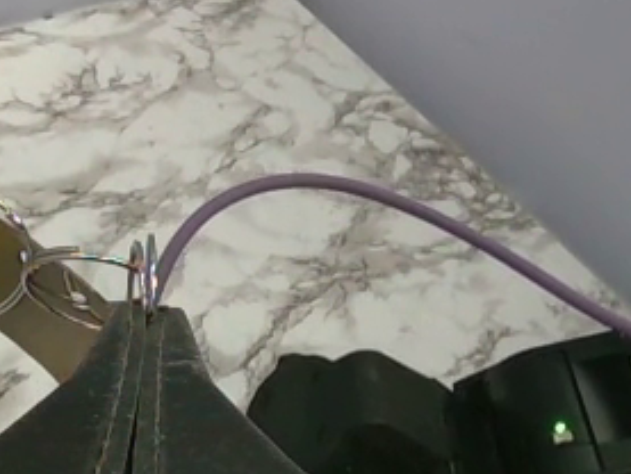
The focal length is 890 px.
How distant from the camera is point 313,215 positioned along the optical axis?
0.824 meters

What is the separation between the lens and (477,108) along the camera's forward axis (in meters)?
1.011

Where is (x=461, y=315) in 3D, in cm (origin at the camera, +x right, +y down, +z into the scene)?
(12.6, 6.9, 81.9)

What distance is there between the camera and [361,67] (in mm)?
1017

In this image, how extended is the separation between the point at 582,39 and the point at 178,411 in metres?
0.887

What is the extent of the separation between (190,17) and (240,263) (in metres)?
0.335

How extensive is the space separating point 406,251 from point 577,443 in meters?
0.476

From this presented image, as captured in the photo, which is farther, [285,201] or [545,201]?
[545,201]

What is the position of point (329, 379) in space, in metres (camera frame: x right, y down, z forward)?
(0.005, 0.059, 0.378)

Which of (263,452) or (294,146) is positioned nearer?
(263,452)

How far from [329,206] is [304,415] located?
47.6 cm

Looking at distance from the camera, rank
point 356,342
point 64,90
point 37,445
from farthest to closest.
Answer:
point 64,90 > point 356,342 > point 37,445

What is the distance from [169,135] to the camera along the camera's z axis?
32.02 inches

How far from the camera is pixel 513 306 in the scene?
857 mm

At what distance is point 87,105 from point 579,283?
1.670 ft

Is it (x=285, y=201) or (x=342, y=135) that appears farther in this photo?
(x=342, y=135)

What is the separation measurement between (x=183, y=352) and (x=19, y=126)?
67.8cm

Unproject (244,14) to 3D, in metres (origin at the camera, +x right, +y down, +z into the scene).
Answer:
(-0.080, -0.249, 0.994)

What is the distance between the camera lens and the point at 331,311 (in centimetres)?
75.7

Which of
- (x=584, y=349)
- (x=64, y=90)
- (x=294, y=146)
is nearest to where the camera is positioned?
(x=584, y=349)

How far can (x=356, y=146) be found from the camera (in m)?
0.918

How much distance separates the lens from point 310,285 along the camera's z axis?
0.765m

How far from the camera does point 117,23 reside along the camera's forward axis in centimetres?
88.9
